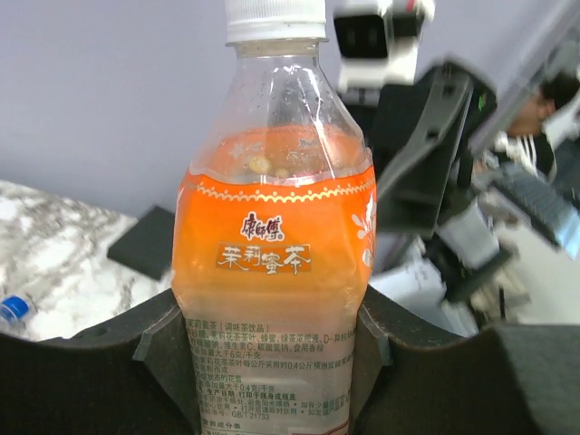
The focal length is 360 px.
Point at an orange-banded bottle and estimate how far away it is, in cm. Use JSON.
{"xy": [275, 244], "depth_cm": 8.9}
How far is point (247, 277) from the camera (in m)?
0.090
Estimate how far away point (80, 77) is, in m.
0.580
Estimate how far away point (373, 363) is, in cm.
7.3
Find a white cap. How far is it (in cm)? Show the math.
Pixel: (255, 20)
Opposite edges: (227, 21), (324, 17)
Span in pixels = sqrt((324 - 227)^2 + (21 - 17)^2) = 97 px
Actual span ≈ 2.7 cm
Depth = focal length * actual span / span in pixels = 360 * 2.7 / 97 = 10.0 cm
